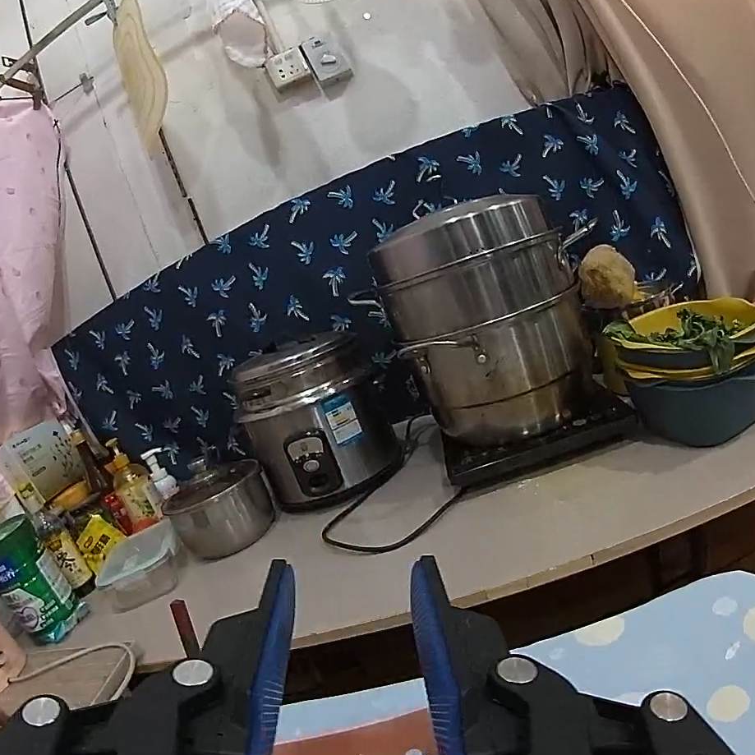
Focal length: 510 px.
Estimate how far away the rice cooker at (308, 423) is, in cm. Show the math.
True size ≈ 22.7 cm
Endpoints: (248, 443), (379, 400)
Size in pixels = √((379 - 248)² + (443 - 400)²) = 138 px
Distance from the camera = focal length × true size / size in pixels = 510 × 22.7 / 138 = 83.9 cm
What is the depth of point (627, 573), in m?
0.589
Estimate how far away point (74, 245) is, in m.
1.099
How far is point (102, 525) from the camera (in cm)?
91.2
